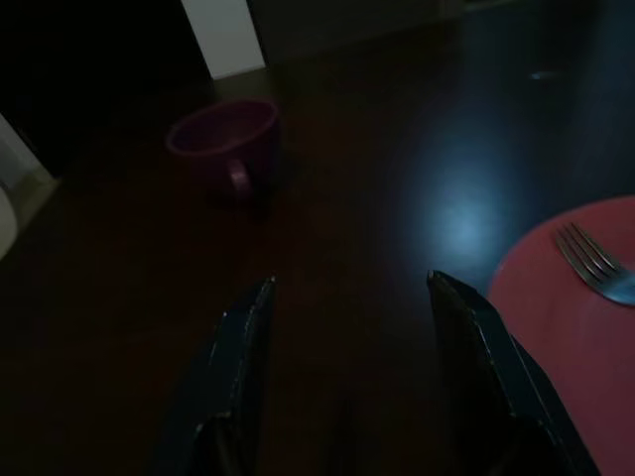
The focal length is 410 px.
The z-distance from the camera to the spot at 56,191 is 479 mm.
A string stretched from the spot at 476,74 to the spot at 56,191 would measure 519 mm.
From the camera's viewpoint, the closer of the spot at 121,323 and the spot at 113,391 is the spot at 113,391.
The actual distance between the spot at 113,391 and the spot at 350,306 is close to 145 mm.
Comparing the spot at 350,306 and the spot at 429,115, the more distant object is the spot at 429,115.
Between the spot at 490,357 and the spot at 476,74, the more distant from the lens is the spot at 476,74.
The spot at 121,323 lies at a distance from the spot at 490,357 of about 263 mm.
